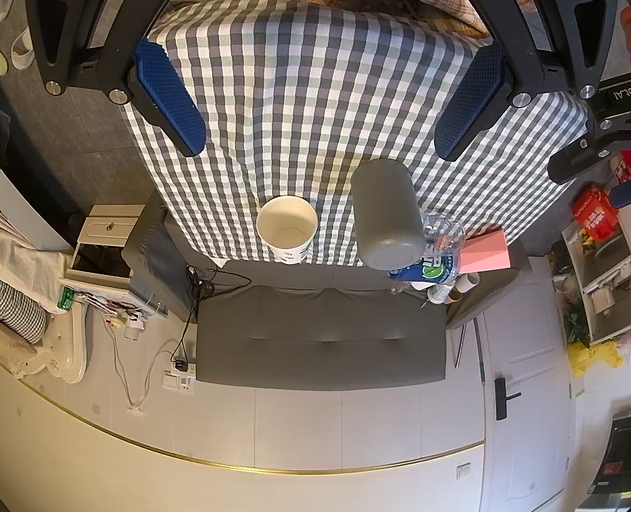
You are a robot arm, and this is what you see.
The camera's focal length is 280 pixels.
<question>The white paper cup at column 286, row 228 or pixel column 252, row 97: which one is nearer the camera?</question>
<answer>pixel column 252, row 97</answer>
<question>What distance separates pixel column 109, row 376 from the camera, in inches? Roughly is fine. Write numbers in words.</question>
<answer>forty inches</answer>
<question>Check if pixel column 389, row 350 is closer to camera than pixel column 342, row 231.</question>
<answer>no</answer>
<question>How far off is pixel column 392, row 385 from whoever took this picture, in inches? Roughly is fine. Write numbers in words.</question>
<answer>forty-three inches</answer>
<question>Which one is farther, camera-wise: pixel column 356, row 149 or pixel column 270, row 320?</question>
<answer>pixel column 270, row 320</answer>
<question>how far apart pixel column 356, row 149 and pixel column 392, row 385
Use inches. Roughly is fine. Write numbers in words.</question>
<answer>forty-five inches</answer>
